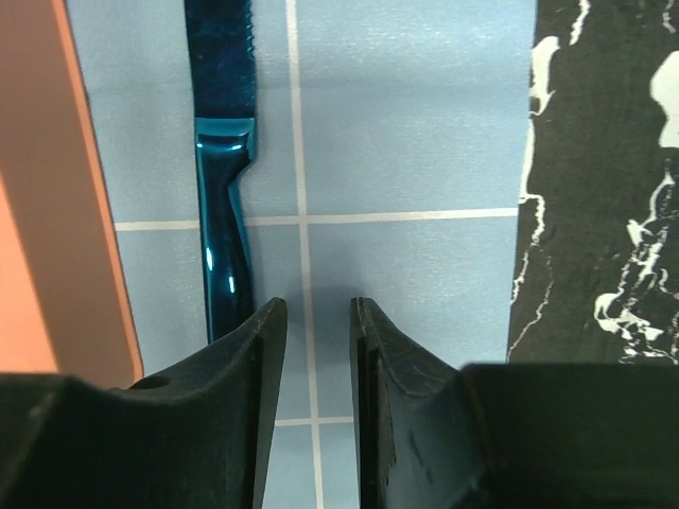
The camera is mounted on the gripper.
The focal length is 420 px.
[request] How far ahead, along the approach direction, is the knife at pixel x=218, y=23 from the gripper fingers? Roughly is fine.
[reply] Estimated 51 millimetres.
[request] Sideways adjustment for the knife at pixel x=218, y=23? Roughly is fine.
[reply] Around 28 millimetres left.
